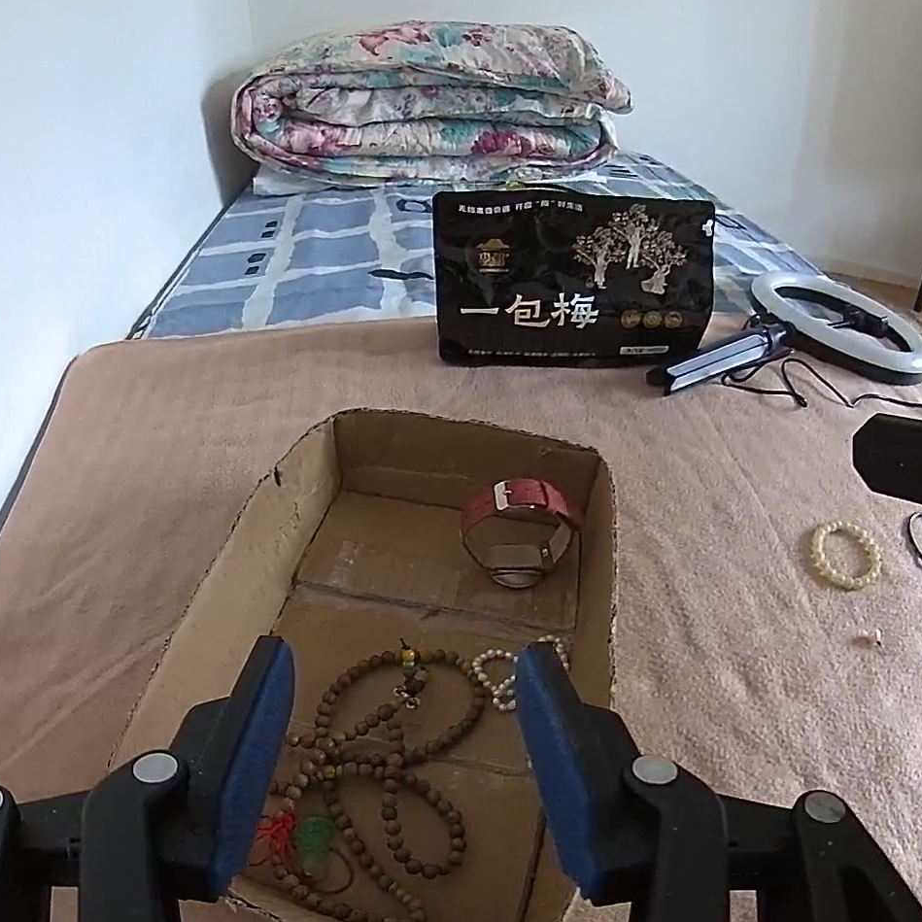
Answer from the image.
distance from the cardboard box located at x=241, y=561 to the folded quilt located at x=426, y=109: 0.976 meters
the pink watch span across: 0.058 meters
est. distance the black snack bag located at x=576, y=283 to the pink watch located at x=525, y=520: 0.252 meters
